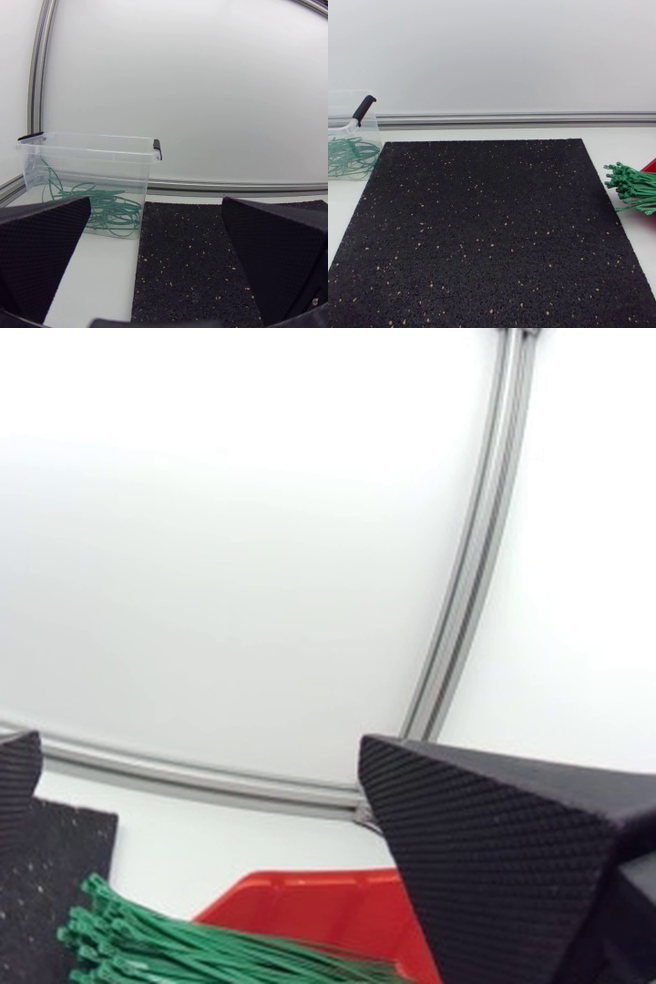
Q1. How far off is the red box at (347, 907) from whoever took this picture? In m, please.
A1. 0.380 meters

Q2. Who's closer to the camera, point (169, 397) or point (286, 820)?
A2. Point (169, 397)

Q3. How far from the camera would you say point (207, 365) is? In m, please.
A3. 0.525 meters

Q4. Which is at a greater distance from the camera, point (342, 848) or point (135, 438)?
A4. Point (342, 848)

Q5. how far is point (187, 548) from the red box at (347, 907) in real life
In m, please.
A5. 0.428 meters

Q6. If I'm looking through this camera, how far away is point (187, 548)? In m, please.
A6. 0.584 meters

